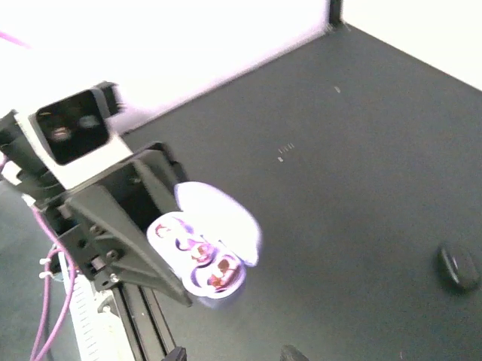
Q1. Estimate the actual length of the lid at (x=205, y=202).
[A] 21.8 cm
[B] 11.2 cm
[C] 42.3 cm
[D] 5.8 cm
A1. D

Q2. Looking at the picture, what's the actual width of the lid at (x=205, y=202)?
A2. 1.9 cm

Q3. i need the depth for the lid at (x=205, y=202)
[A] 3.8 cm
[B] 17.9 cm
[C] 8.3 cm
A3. B

